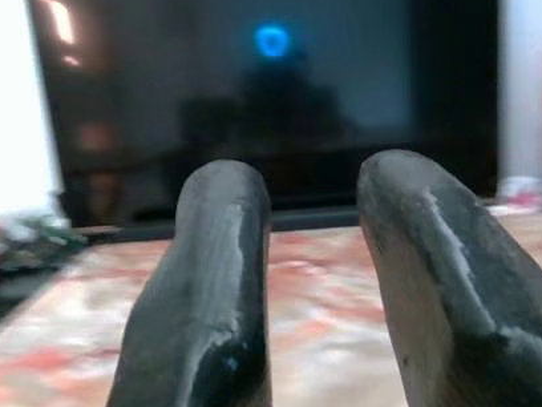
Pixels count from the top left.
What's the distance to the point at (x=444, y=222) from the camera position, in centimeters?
Approximately 7.2 centimeters.
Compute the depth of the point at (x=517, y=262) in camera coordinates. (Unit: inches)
Approximately 2.7 inches.
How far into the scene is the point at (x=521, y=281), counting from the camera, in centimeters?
Approximately 6.7 centimeters.
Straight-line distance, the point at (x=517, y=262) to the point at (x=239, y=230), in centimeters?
Approximately 3.6 centimeters.
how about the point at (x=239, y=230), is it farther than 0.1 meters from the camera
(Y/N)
N.
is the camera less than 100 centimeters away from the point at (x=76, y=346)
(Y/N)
Y.
